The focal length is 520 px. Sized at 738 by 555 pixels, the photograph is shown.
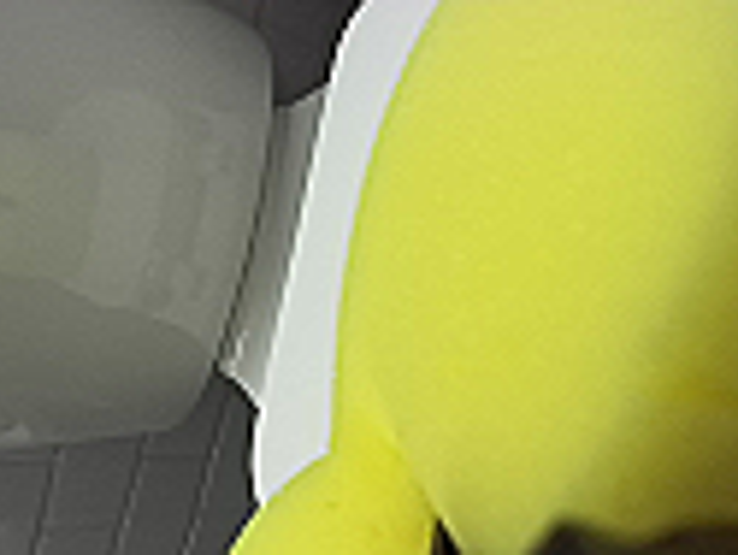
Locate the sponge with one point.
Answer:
(634,268)

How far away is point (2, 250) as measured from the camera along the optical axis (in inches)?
12.42

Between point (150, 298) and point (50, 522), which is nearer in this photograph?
point (150, 298)

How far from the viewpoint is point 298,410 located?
26.8 cm

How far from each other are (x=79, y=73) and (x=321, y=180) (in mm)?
173

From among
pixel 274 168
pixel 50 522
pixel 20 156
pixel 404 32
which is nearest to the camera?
pixel 404 32

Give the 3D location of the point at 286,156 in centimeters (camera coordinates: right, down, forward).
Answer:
(-6.2, -9.3, 40.1)

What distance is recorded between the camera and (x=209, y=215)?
1.247ft

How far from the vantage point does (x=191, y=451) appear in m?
0.629

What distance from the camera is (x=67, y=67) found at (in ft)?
1.061

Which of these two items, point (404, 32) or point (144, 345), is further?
point (144, 345)

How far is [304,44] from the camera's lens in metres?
0.579

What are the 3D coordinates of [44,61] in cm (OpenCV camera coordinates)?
(-19.0, -12.6, 31.6)

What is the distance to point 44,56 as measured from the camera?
31.6cm

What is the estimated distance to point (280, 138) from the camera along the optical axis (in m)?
0.412

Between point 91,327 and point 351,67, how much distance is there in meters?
0.242

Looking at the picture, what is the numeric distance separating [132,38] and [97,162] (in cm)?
8.7

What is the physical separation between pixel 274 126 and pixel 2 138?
17.9cm
